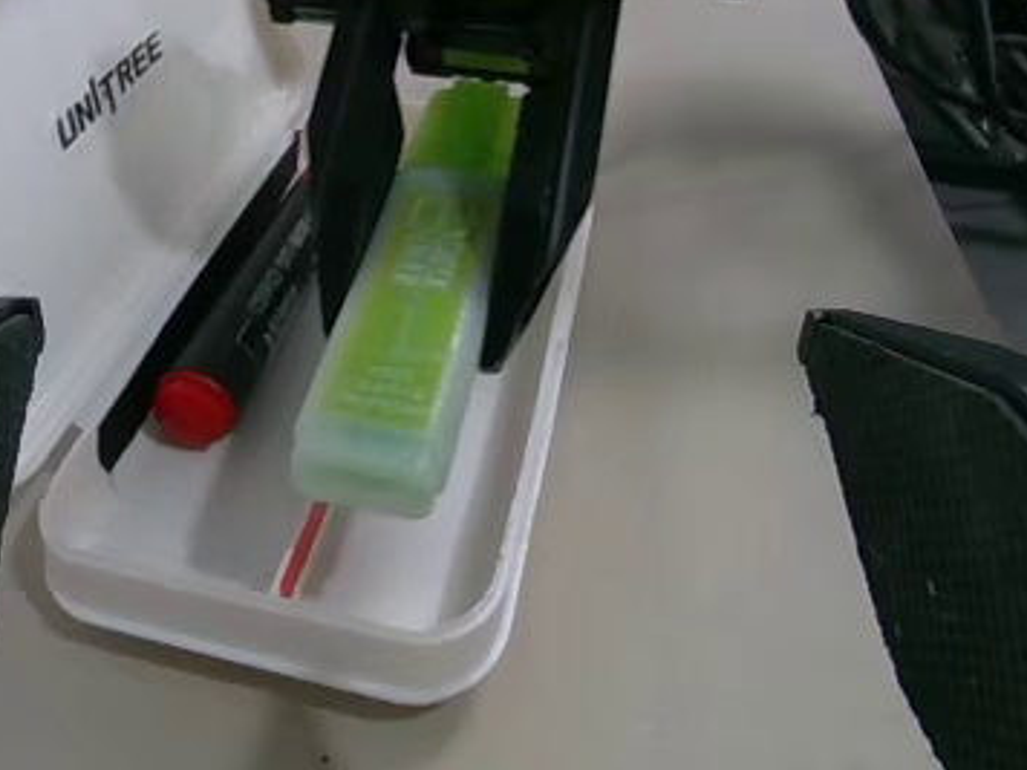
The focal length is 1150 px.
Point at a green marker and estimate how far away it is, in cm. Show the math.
Location: (390, 390)
Edges: (359, 280), (482, 313)
Span in the image = √((482 - 359)² + (313 - 280)²) = 127 px
Actual span ≈ 2.3 cm
Distance from the camera = focal length × actual span / span in the image = 1150 × 2.3 / 127 = 20.8 cm
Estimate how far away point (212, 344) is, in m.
0.220
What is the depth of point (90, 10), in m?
0.226
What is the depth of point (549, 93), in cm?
20.5
